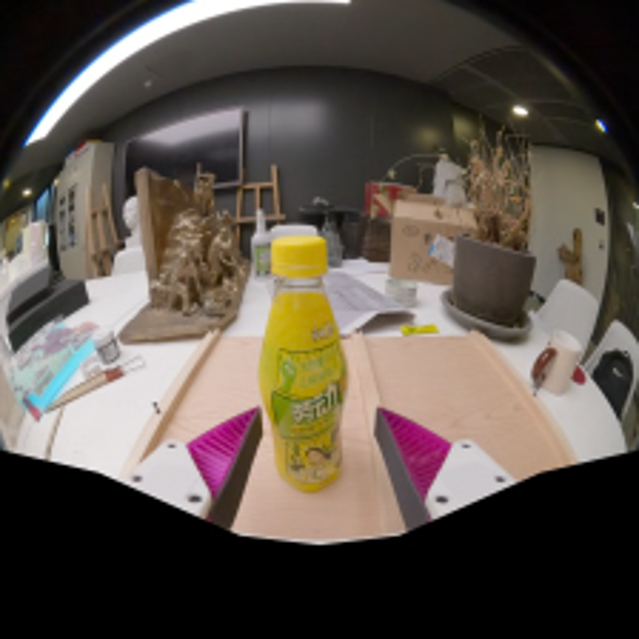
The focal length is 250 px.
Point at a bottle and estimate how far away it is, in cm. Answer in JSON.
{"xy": [303, 366], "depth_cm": 14.2}
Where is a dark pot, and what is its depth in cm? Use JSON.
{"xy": [492, 280], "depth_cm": 43.4}
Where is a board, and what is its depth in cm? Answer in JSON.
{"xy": [472, 400], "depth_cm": 30.7}
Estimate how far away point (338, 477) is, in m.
0.214
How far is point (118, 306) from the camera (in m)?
0.635
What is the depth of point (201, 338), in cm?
47.4
